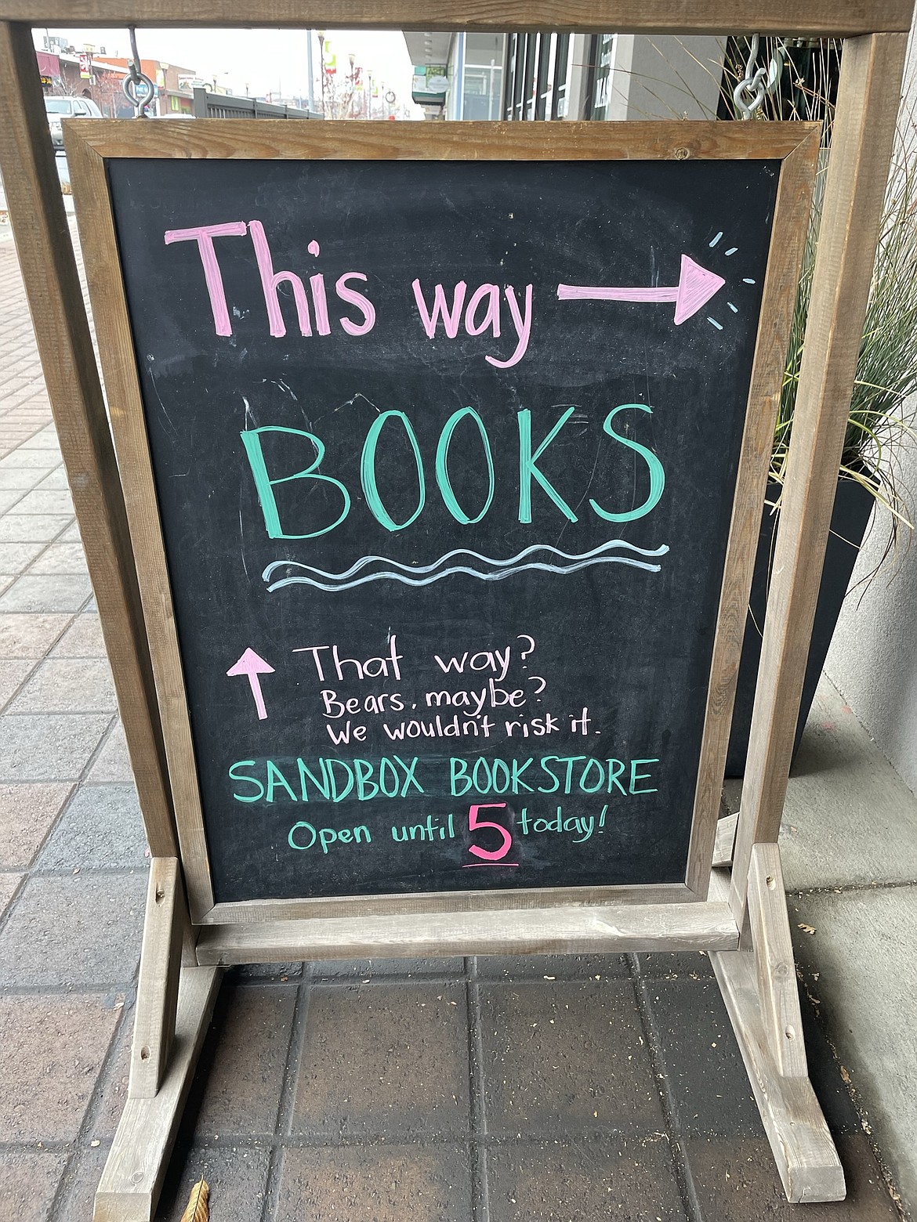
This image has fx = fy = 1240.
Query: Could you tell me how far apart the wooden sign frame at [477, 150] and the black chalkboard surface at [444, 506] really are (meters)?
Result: 0.39
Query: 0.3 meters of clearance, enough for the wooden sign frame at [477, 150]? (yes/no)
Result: No.
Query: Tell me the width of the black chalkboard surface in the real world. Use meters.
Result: 0.66
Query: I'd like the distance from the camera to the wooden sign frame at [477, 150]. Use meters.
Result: 1.28
